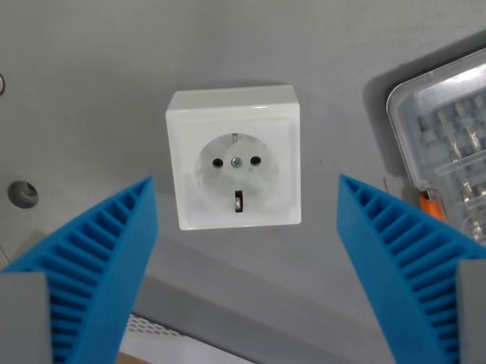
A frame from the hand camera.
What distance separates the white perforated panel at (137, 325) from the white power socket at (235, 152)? ~14.0 cm.
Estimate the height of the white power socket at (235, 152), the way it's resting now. ~5.0 cm.
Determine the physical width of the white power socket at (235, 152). ~5.9 cm.
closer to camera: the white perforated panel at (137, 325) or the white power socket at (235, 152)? The white power socket.
